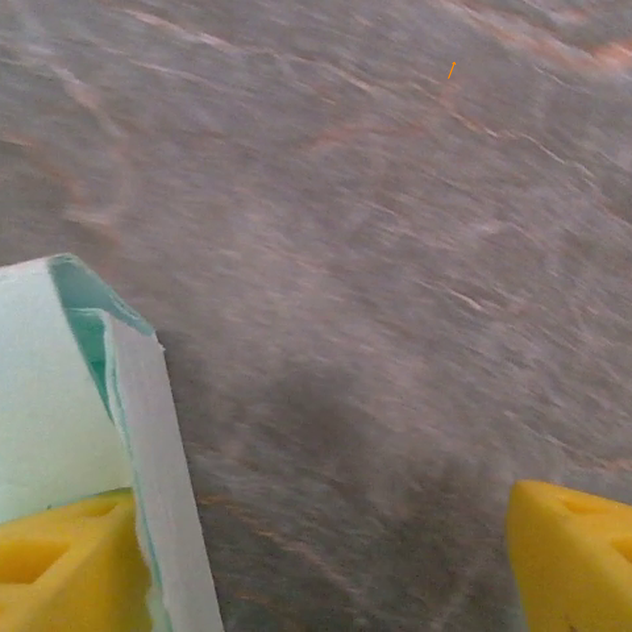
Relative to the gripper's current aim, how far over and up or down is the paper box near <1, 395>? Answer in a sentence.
To point right at the paper box near <1, 395>, I need to shift 4.9 cm left and 2.9 cm up.
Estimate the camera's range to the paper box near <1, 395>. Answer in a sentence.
The z-distance from the camera to the paper box near <1, 395> is 7.5 cm.
